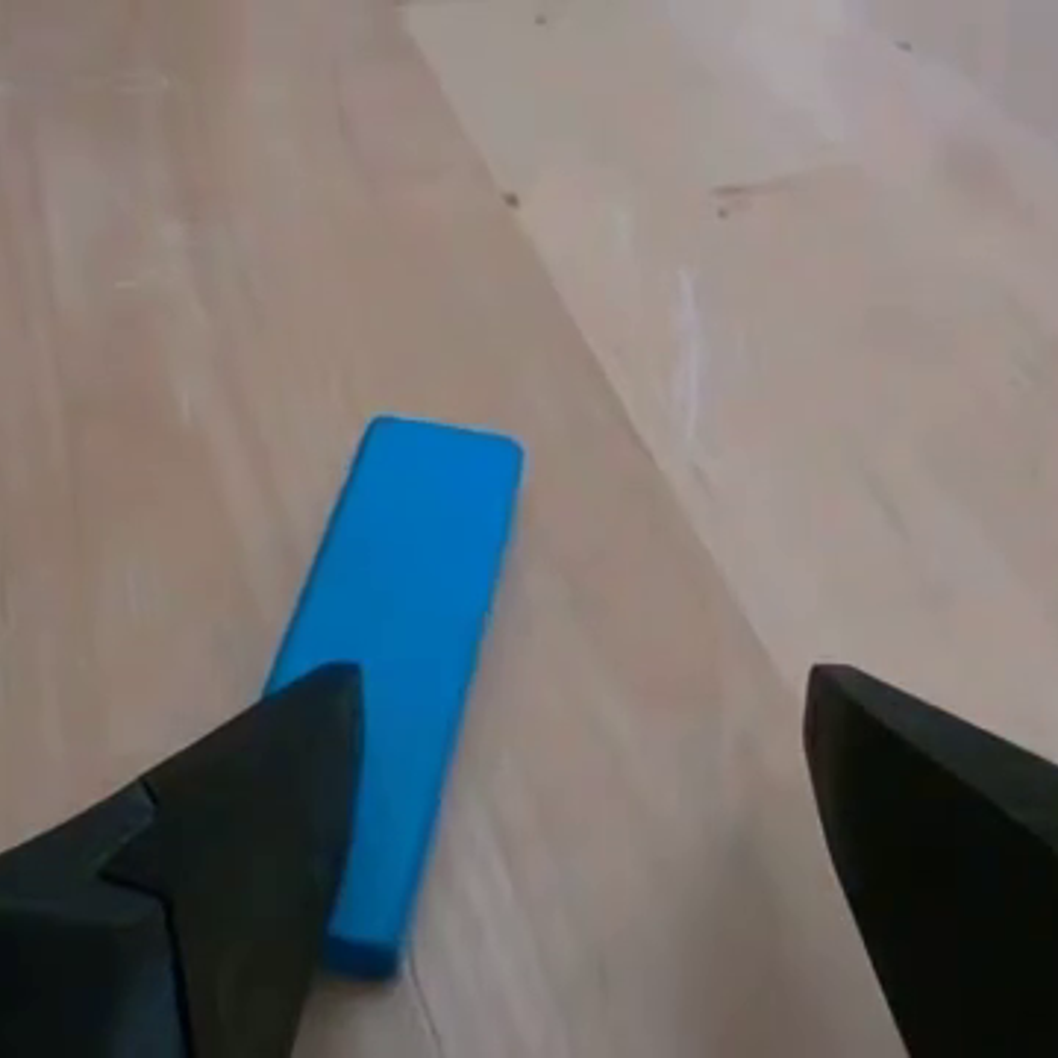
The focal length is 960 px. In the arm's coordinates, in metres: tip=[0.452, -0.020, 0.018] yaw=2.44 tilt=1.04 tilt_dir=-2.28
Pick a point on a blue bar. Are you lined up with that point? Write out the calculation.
Blue bar: pixel (404, 674)
Where the gripper would land if lowered straight down: (570, 790)
Offset right in the image: about -0.022 m
Offset up in the image: about 0.009 m
Image right, in the arm's axes = (cos(yaw), sin(yaw)) = (cos(2.44), sin(2.44)) = (-0.764, 0.645)
Image up, in the arm's axes = (-sin(yaw), cos(yaw)) = (-0.645, -0.764)
Move = offset right * image right + offset up * image up = -0.022 * (-0.764, 0.645) + 0.009 * (-0.645, -0.764) = (0.011, -0.021) m
New position = tip + move = (0.452, -0.020) + (0.011, -0.021) = (0.463, -0.041) m
Length of the move = sqrt(0.011^2 + (-0.021)^2) = 0.024 m
Lined up (within 0.02 m)? 0.024 >= 0.02, so no
